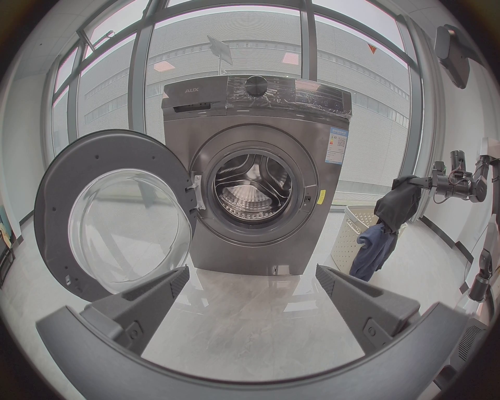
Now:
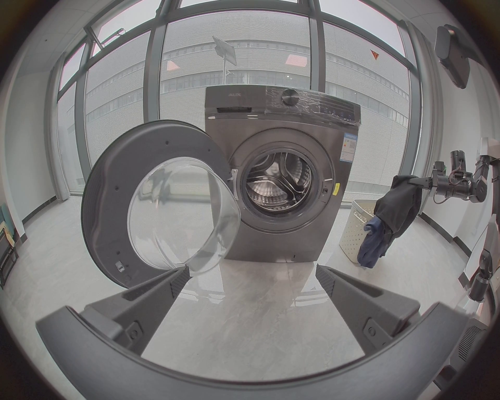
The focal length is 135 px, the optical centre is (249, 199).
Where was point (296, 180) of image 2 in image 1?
[281, 184]
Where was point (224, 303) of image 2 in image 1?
[195, 317]
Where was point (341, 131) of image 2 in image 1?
[326, 125]
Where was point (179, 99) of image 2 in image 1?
hidden
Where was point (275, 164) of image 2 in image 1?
[256, 166]
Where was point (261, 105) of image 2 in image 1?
[223, 99]
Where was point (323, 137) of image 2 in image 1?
[304, 134]
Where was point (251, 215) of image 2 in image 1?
[222, 226]
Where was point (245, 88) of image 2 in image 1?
[204, 82]
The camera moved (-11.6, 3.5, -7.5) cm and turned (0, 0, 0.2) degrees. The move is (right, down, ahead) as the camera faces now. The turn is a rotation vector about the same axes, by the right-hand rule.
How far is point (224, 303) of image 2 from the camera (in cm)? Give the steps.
In image 1: (195, 317)
Lens distortion: too large to triangulate
Depth by eye ≈ 52.2 cm
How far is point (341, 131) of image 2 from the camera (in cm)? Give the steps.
In image 1: (326, 125)
Lens distortion: too large to triangulate
Depth by eye ≈ 41.3 cm
